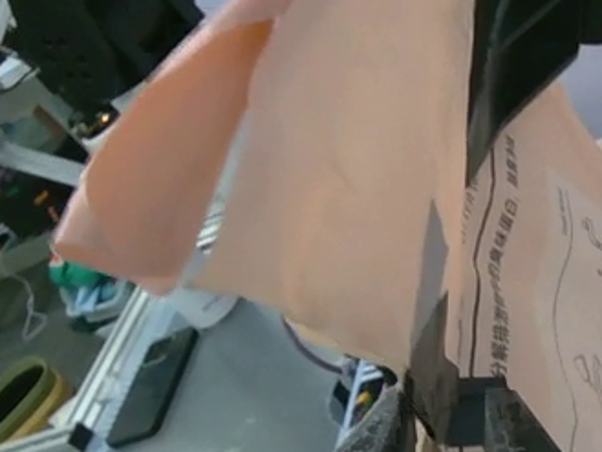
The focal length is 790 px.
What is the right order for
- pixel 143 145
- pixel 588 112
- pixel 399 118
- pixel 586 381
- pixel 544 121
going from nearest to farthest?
pixel 143 145 < pixel 399 118 < pixel 586 381 < pixel 544 121 < pixel 588 112

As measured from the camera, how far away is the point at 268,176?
0.12 m

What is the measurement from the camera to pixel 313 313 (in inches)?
4.86

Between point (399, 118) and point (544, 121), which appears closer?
point (399, 118)

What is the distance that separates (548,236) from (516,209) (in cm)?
1.5

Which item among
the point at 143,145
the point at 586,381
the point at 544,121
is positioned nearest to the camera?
the point at 143,145

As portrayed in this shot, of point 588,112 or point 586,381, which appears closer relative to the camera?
point 586,381

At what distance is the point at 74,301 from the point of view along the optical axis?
2.82m

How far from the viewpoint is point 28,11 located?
19.93 inches

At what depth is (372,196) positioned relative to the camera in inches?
5.24

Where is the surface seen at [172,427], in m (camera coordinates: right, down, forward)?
(-0.133, 0.218, 0.884)

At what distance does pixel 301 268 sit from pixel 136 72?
425mm

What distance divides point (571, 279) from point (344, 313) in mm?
127

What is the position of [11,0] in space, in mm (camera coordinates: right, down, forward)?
(-158, -126, 504)

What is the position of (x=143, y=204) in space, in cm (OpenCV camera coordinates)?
(-2.0, -0.3, 11.5)

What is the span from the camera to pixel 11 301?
153.62 inches

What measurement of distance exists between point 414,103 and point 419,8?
0.02 metres

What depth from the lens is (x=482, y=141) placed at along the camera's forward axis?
0.20 m

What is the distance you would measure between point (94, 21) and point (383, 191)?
40.0 centimetres

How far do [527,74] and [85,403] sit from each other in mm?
909

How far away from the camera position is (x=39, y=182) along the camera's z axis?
3615 millimetres

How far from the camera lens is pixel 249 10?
0.428 feet
